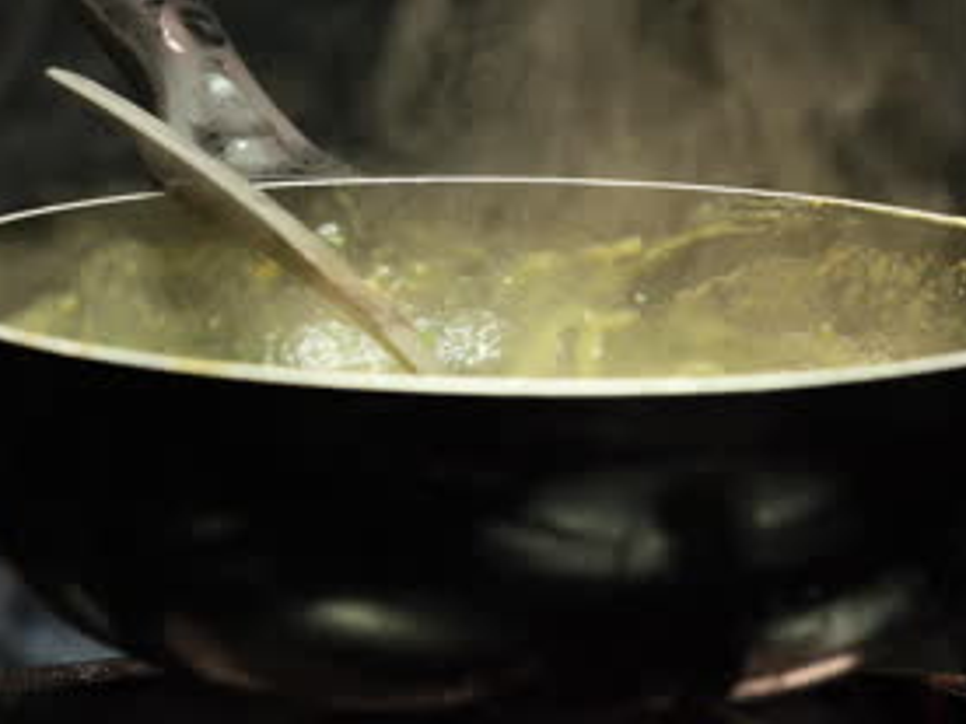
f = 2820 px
sensor-to-black frying pan distance	57.7cm
dist the wooden spoon located at [253, 218] to the pan handle located at [176, 54]	9.2cm
additional distance pixel [754, 215] beyond pixel [411, 424]	20.6cm
distance from camera to the wooden spoon	70.1cm
